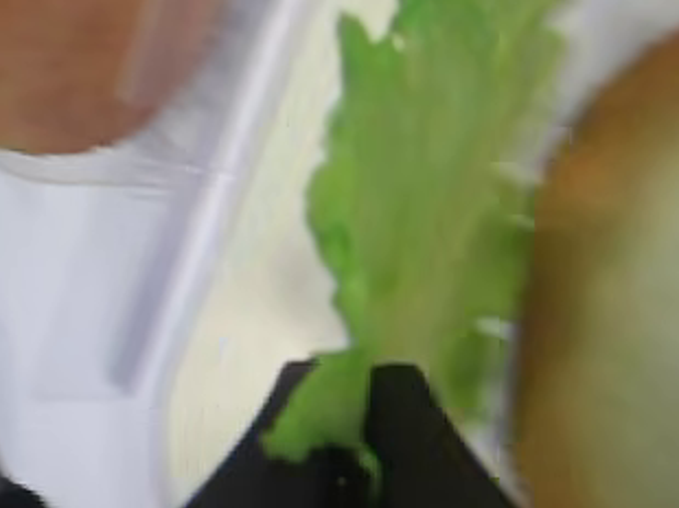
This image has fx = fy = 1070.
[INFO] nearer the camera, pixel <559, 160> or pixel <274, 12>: pixel <559, 160>
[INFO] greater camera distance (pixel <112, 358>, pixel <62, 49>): pixel <112, 358>
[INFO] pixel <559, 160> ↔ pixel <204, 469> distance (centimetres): 14.0
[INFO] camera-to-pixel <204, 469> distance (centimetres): 27.1
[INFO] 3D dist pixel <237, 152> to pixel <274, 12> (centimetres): 4.1
